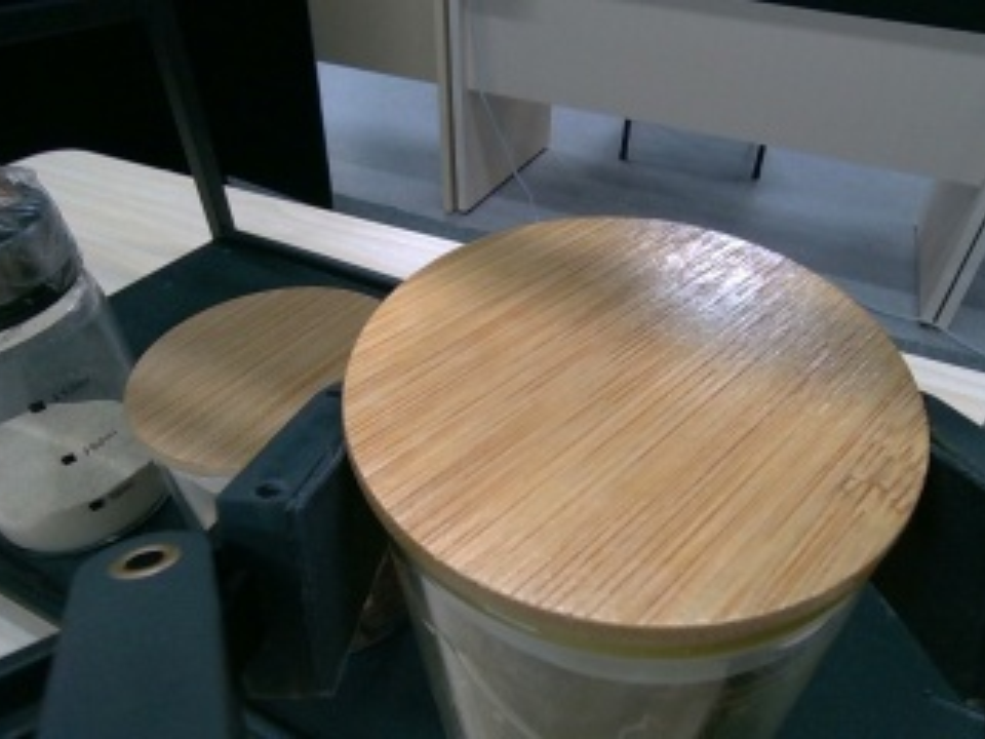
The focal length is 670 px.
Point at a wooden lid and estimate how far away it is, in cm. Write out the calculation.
Location: (638, 438)
Endpoints: (349, 434), (924, 434)
Size in pixels = 924 - 349 = 575 px
Actual size: about 5.5 cm
Distance = focal length * actual size / size in pixels = 670 * 5.5 / 575 = 6.4 cm
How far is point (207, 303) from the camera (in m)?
0.33
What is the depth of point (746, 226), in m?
1.85
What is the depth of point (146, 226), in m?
0.41
